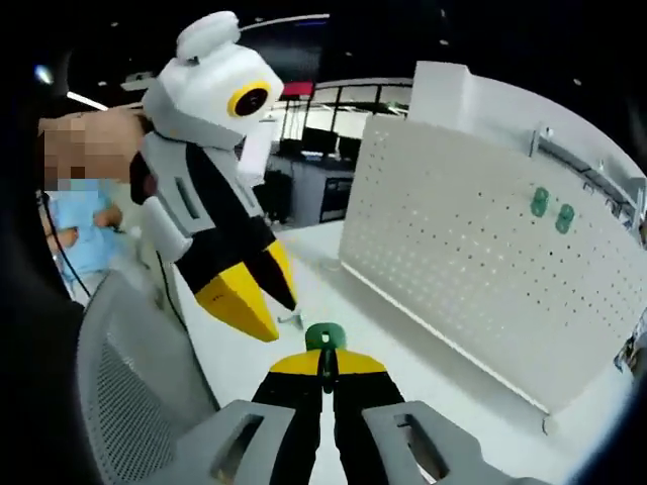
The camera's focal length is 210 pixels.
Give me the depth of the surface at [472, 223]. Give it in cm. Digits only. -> 28.9
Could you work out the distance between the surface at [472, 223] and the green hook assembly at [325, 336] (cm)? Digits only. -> 30.6
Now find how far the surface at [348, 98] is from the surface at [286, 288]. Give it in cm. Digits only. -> 475.2
